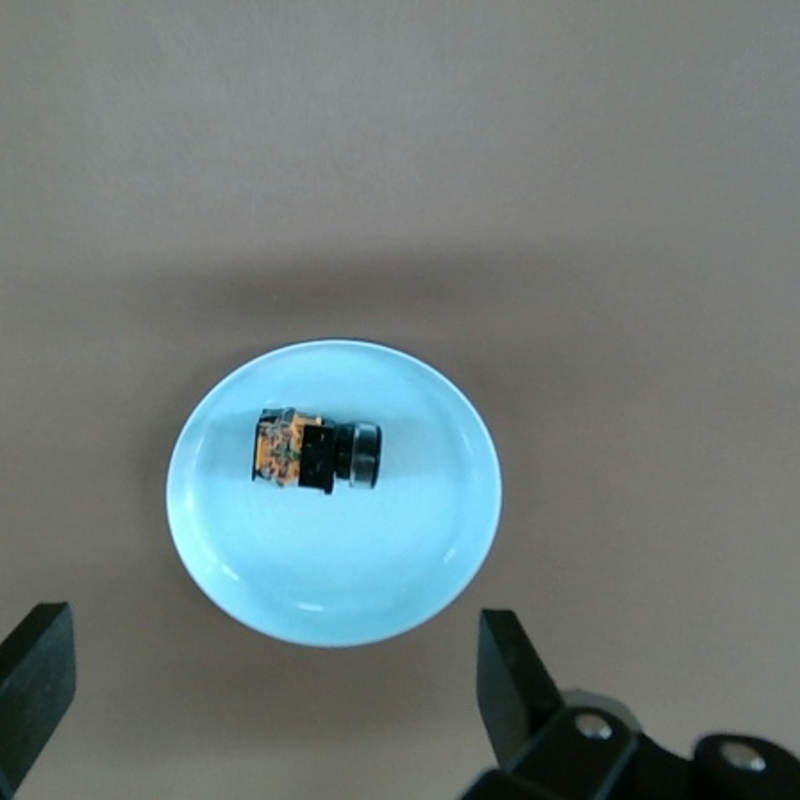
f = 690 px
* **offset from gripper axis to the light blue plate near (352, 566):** 2.8 cm right, 8.4 cm down
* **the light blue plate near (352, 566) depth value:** 41.3 cm
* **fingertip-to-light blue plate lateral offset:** 2.8 cm right
